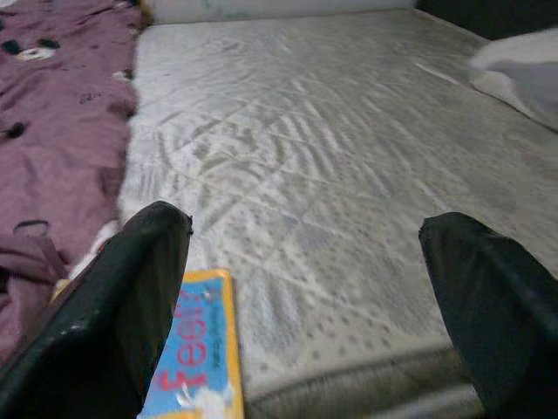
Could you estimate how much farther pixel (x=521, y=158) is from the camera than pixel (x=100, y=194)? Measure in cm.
14.0 centimetres
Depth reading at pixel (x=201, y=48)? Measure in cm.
104.6 centimetres
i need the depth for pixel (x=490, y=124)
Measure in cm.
71.7 centimetres
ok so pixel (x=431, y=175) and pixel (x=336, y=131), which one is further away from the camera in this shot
pixel (x=336, y=131)
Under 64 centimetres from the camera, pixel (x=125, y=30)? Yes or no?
no
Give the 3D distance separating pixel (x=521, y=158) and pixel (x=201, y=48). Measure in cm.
86.9 centimetres
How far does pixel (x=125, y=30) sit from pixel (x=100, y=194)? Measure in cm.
82.3 centimetres
